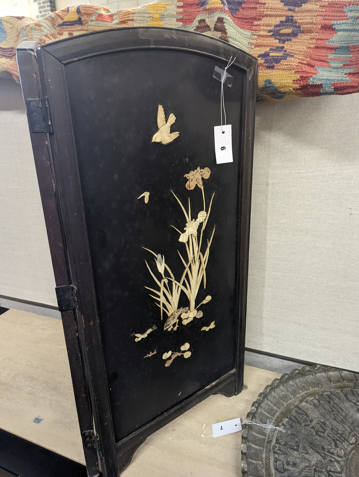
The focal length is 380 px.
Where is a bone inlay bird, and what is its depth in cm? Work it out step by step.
Pixel: (164, 128)
Opposite edges: (160, 104), (165, 143)
Size in pixels = √((165 - 160)² + (143 - 104)²) = 39 px
True size ≈ 4.7 cm
Depth = focal length · true size / size in pixels = 380 · 4.7 / 39 = 45.8 cm
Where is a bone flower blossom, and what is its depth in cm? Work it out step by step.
Pixel: (192, 226)
Opposite edges: (180, 241), (205, 211)
Size in pixels = √((205 - 180)² + (241 - 211)²) = 39 px
True size ≈ 5.3 cm
Depth = focal length · true size / size in pixels = 380 · 5.3 / 39 = 51.6 cm
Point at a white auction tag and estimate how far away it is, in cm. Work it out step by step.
Pixel: (223, 144)
Opposite edges: (223, 126), (223, 163)
Size in pixels = 163 - 126 = 37 px
True size ≈ 5.0 cm
Depth = focal length · true size / size in pixels = 380 · 5.0 / 37 = 51.4 cm
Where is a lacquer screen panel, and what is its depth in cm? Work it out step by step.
Pixel: (153, 220)
Opposite edges: (150, 51), (165, 409)
Size in pixels = √((165 - 150)² + (409 - 51)²) = 358 px
True size ≈ 45.4 cm
Depth = focal length · true size / size in pixels = 380 · 45.4 / 358 = 48.2 cm
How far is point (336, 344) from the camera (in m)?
0.678
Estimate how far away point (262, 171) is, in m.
0.633
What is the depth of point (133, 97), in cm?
42.4
